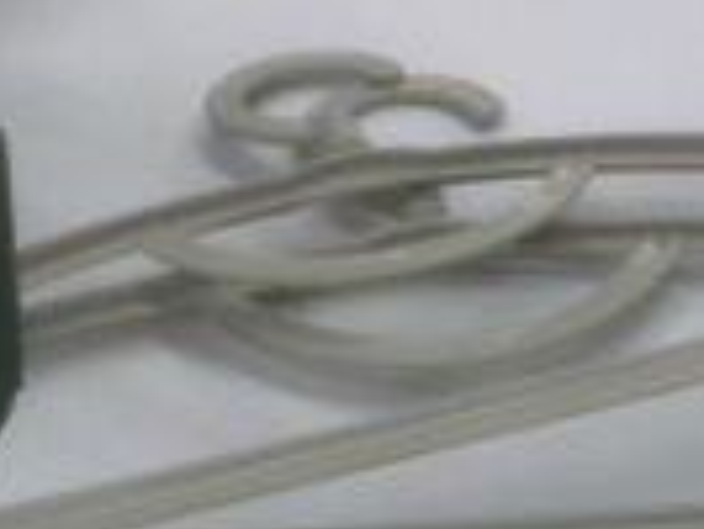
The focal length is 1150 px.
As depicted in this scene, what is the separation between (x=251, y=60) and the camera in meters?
0.39

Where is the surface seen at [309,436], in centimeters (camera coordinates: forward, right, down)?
(26.4, -1.0, 3.8)

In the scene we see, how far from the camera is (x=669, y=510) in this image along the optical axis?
24.4 centimetres

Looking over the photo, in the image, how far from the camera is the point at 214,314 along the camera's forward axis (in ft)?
0.96

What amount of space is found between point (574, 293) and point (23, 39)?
22.5cm

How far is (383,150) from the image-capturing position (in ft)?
1.04

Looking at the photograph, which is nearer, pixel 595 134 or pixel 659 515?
pixel 659 515

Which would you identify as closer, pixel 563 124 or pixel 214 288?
pixel 214 288

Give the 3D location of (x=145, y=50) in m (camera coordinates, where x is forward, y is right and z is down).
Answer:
(0.398, -0.073, -0.076)

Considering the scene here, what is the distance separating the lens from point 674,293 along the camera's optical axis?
0.29m

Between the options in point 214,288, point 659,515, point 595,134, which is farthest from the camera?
point 595,134

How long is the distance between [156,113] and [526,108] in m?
0.12

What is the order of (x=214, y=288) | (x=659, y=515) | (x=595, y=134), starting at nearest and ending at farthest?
1. (x=659, y=515)
2. (x=214, y=288)
3. (x=595, y=134)

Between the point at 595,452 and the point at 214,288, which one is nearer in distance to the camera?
the point at 595,452

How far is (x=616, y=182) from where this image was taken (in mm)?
328

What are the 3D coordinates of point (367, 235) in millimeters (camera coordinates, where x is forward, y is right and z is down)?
(308, 4, -8)

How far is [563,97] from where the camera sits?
1.186ft

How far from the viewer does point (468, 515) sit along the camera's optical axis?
9.76 inches

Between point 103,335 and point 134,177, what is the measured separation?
0.214 ft

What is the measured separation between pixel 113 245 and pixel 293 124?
0.244 feet

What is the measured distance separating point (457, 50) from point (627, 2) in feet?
0.22

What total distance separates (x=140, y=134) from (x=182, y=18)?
7.3 cm

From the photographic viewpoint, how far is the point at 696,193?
322mm
